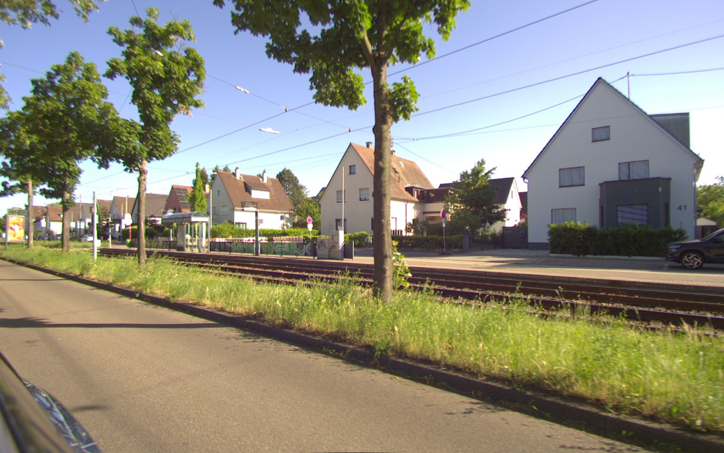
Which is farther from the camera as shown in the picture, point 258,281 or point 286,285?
point 258,281

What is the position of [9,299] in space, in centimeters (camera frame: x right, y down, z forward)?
(-851, 177, 923)

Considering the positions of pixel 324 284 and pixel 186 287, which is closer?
pixel 186 287

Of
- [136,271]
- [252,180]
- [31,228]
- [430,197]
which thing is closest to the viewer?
[136,271]

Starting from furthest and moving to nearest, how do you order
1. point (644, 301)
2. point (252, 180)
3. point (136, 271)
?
point (252, 180) → point (136, 271) → point (644, 301)

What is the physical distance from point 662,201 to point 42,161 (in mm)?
33786

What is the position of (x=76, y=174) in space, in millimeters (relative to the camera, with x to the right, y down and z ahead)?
(-13968, -2455, 18755)

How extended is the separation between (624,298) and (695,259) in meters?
9.28

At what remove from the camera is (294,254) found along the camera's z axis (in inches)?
845

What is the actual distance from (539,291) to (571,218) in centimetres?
2031

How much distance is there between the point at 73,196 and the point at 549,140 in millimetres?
30181

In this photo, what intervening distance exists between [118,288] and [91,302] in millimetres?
1389

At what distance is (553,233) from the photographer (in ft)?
71.9

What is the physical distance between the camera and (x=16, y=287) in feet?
38.7

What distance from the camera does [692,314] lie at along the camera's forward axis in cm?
703

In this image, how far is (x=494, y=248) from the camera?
99.6 feet

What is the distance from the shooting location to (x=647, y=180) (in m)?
22.6

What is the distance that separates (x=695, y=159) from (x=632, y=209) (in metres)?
4.21

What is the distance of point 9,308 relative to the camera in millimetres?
8096

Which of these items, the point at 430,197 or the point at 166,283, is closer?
the point at 166,283

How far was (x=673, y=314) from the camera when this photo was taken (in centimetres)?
638

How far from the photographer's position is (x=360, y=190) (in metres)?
39.8

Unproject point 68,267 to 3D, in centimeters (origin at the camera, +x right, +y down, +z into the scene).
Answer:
(-1199, 170, 1567)
